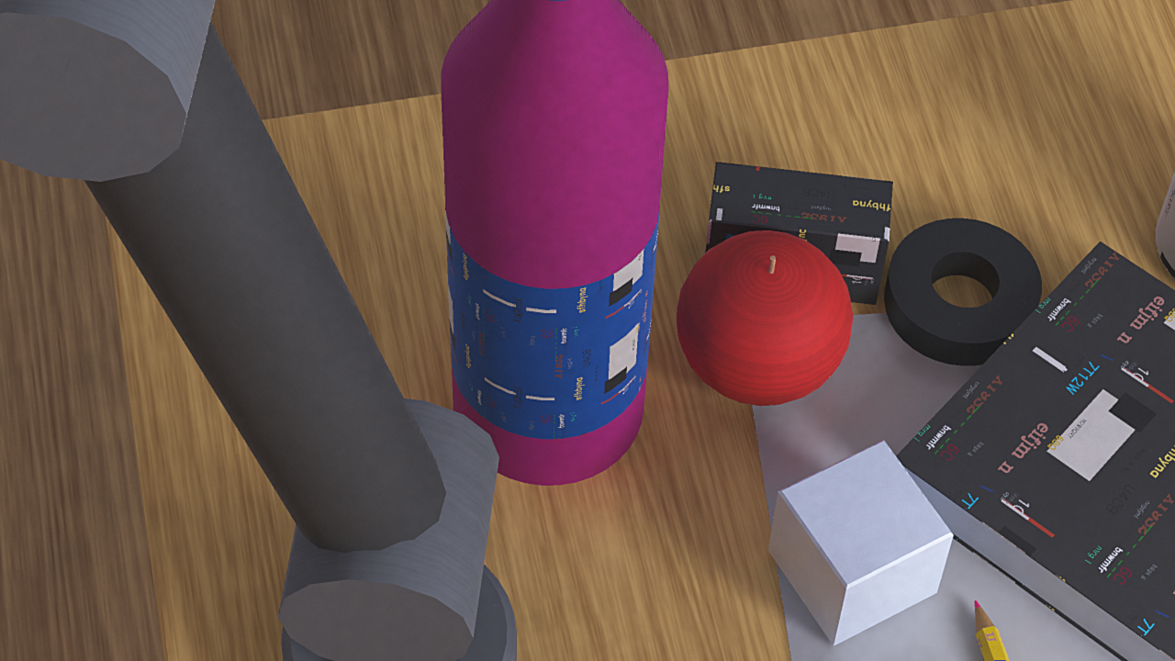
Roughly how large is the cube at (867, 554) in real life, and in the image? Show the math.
Physical size ≈ 7.3 cm
Endpoints: (823, 469), (897, 612)
Size in the image = √((897 − 823)² + (612 − 469)²) = 161 px
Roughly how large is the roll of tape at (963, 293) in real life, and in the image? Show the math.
Physical size ≈ 7.0 cm
Endpoints: (905, 237), (1009, 336)
Size in the image = √((1009 − 905)² + (336 − 237)²) = 144 px
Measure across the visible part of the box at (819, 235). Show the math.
Physical size ≈ 8.2 cm
Endpoints: (709, 223), (888, 243)
Size in the image = √((888 − 709)² + (243 − 223)²) = 180 px
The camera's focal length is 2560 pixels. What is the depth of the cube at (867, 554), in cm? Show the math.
Distance from the camera = focal length × physical size / size in the image = 2560 × 7.3 / 161 = 116.1 cm
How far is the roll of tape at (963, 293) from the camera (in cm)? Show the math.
Distance from the camera = focal length × physical size / size in the image = 2560 × 7.0 / 144 = 124.4 cm
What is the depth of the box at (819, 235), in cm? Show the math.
Distance from the camera = focal length × physical size / size in the image = 2560 × 8.2 / 180 = 116.6 cm
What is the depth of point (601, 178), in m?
0.97
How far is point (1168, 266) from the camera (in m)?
1.22
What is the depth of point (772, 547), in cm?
112.9
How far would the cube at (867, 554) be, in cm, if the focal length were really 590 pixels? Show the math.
Distance from the camera = focal length × physical size / size in the image = 590 × 7.3 / 161 = 26.8 cm
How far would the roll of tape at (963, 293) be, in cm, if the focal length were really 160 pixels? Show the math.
Distance from the camera = focal length × physical size / size in the image = 160 × 7.0 / 144 = 7.8 cm
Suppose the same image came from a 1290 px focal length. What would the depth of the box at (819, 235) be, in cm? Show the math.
Distance from the camera = focal length × physical size / size in the image = 1290 × 8.2 / 180 = 58.8 cm
